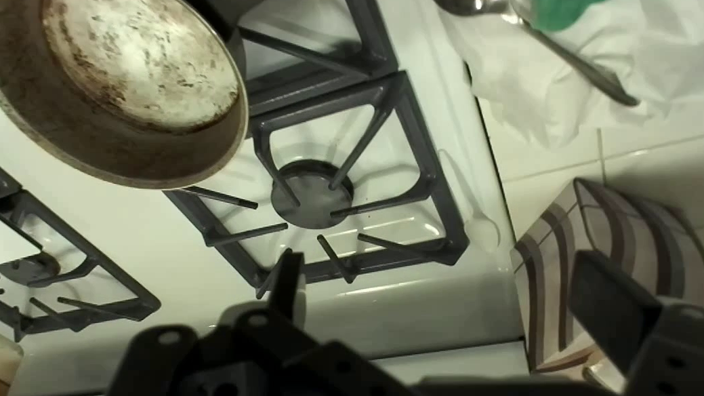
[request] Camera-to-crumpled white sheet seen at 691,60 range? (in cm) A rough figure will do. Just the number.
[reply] 33
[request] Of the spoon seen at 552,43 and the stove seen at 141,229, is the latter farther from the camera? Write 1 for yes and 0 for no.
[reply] 1
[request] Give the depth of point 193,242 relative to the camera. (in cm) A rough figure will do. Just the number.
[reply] 56
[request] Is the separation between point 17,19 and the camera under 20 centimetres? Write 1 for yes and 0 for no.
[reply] 0
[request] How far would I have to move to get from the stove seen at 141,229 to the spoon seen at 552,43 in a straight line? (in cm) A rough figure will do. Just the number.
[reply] 45
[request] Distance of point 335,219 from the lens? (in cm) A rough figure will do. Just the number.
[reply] 50
